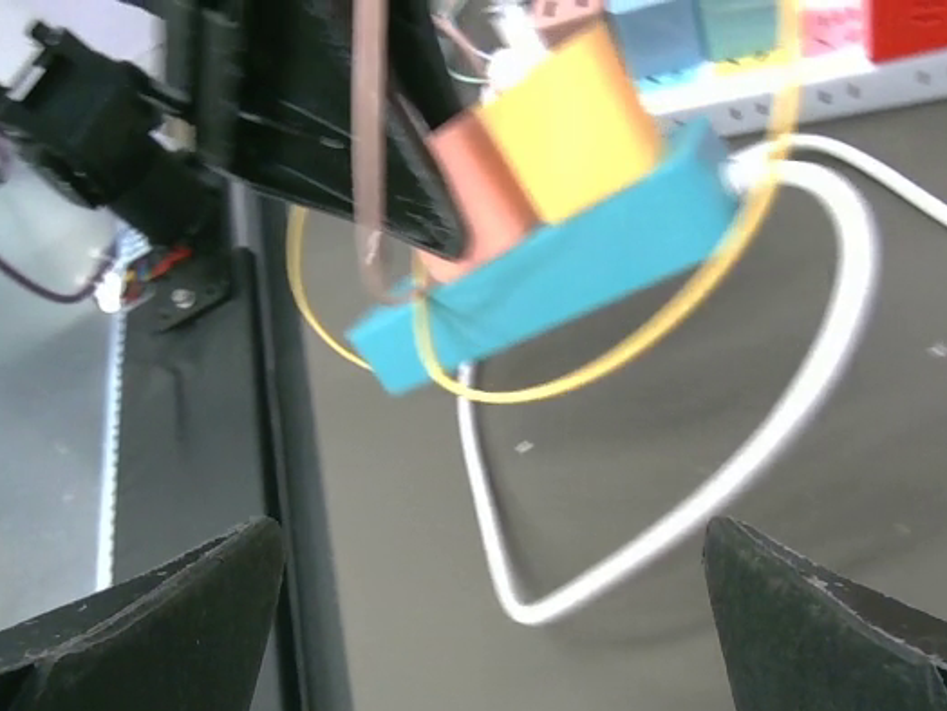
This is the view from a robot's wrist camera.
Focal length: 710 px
From the camera's view, to catch the red cube adapter before it topples sideways into the yellow plug, put the support on its right or left side?

left

Of two statements, 'the red cube adapter is left of the centre' and 'the red cube adapter is right of the centre', which is false, the second or the first?

the first

